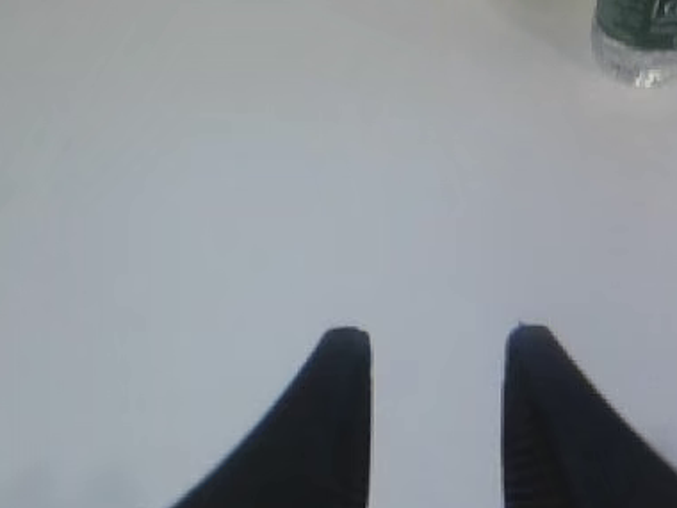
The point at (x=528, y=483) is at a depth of 10 centimeters.
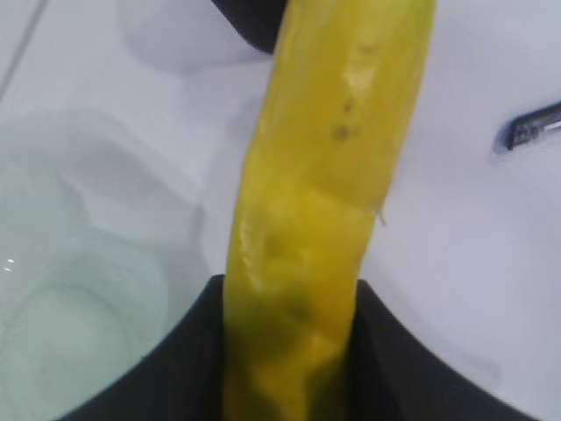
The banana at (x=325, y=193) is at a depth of 9 centimeters.
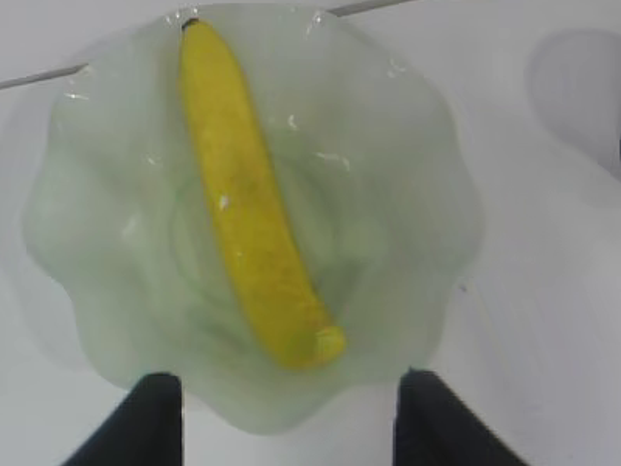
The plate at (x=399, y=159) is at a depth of 41 centimeters.
